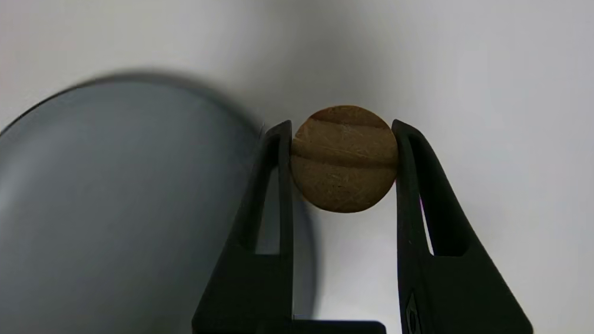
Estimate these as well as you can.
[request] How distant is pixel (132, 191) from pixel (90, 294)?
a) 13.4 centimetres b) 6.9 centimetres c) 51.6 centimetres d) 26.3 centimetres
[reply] b) 6.9 centimetres
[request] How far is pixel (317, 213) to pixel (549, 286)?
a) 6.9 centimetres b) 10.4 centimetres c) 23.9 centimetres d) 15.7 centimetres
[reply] d) 15.7 centimetres
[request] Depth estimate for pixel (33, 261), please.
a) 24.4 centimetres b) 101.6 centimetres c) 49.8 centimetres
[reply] a) 24.4 centimetres
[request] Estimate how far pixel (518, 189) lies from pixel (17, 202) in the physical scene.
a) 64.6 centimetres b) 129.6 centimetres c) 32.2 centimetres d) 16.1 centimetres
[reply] c) 32.2 centimetres
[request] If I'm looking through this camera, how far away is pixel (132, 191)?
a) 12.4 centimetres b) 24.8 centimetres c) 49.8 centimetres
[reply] b) 24.8 centimetres
